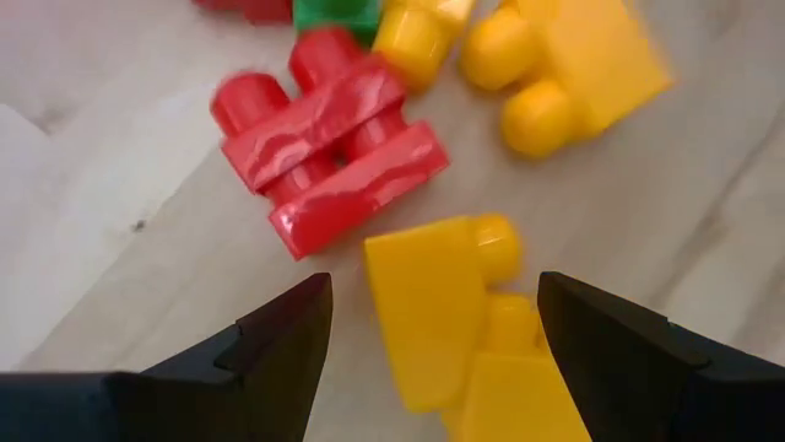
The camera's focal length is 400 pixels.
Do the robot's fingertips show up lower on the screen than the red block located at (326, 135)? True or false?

True

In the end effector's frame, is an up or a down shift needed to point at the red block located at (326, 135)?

Up

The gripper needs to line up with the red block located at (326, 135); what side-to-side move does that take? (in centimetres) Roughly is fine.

3 centimetres to the left

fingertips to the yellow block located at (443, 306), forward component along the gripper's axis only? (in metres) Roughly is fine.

0.02 metres

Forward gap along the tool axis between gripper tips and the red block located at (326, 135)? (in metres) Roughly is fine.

0.03 metres

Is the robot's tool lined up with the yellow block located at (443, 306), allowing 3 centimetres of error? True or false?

True

